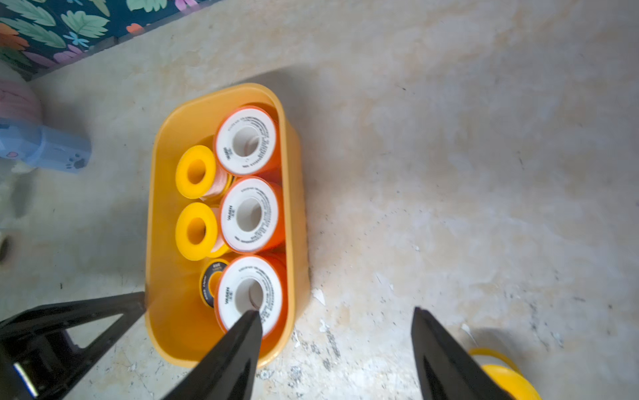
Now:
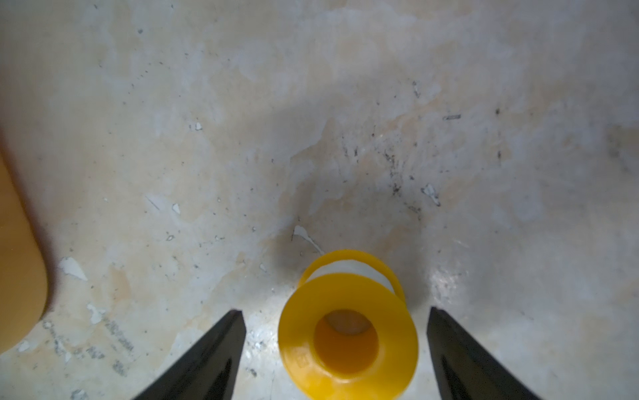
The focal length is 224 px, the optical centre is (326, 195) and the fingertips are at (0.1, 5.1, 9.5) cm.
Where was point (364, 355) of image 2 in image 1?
out of view
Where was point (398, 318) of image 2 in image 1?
out of view
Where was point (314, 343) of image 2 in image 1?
out of view
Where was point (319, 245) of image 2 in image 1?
[476, 340]
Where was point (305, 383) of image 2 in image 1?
out of view
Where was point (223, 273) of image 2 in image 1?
[410, 333]
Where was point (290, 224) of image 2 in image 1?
[460, 321]
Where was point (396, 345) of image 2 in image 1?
out of view
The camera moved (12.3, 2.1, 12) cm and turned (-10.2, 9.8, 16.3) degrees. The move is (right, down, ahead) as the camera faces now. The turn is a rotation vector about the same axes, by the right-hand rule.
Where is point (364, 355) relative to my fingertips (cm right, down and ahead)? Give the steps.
Same point in image 1: out of view, so can't triangulate
Depth: about 10.0 cm
Right of the camera: about 1.7 cm
Down from the camera: about 6.6 cm
From the fingertips = (right, down, depth) - fingertips = (1.7, 6.6, 10.0) - (0.1, 5.1, 9.5) = (1.6, 1.5, 0.5) cm
Between the fingers? maybe
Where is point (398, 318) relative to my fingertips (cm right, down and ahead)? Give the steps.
Same point in image 1: out of view, so can't triangulate
Depth: about 8.8 cm
Right of the camera: about 2.8 cm
Down from the camera: about 4.5 cm
From the fingertips = (right, down, depth) - fingertips = (2.8, 4.5, 8.8) - (0.1, 5.1, 9.5) = (2.7, -0.6, -0.7) cm
Between the fingers? maybe
